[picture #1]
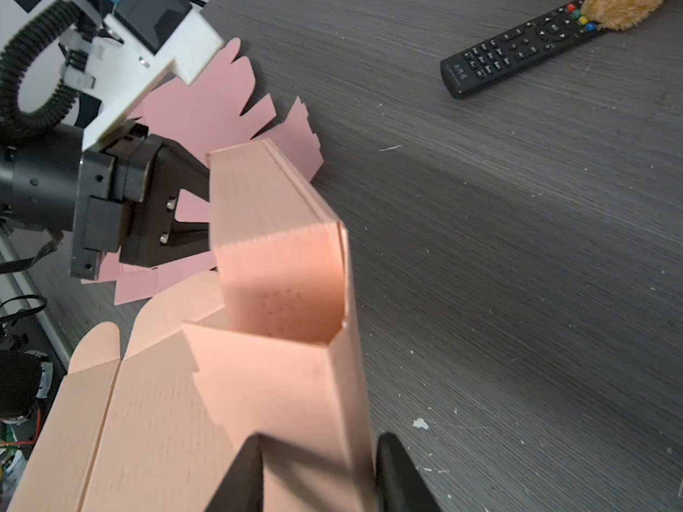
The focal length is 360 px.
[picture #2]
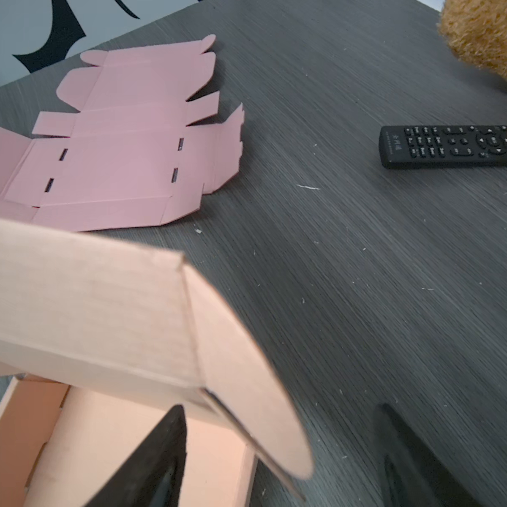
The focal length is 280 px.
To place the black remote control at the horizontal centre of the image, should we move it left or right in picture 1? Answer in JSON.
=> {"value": "left"}
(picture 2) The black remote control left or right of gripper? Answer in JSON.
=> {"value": "right"}
